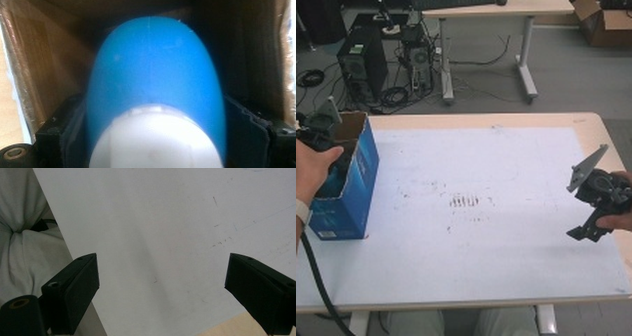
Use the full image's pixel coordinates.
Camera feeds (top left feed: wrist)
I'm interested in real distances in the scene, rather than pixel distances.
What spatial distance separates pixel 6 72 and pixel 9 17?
8.50 inches

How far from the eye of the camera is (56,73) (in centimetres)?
8.9

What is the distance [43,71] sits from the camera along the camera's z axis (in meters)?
0.095

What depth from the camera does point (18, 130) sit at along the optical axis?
264 mm

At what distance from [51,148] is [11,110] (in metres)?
0.241

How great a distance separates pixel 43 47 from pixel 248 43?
0.277 feet

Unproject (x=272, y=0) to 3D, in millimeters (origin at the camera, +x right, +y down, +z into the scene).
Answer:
(42, -28, 78)

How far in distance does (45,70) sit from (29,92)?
0.019 m

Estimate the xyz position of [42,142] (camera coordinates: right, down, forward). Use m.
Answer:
(-0.032, 0.018, 0.065)

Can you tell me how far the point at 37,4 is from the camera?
0.260 feet

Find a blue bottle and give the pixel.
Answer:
(155,87)

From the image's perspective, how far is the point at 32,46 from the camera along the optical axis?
0.089 metres

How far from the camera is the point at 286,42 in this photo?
0.223 ft

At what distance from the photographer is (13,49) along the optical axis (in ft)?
0.260

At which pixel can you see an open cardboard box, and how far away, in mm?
(245, 35), 83 mm

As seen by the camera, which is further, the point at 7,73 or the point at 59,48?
the point at 7,73

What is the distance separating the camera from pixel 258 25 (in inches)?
3.18
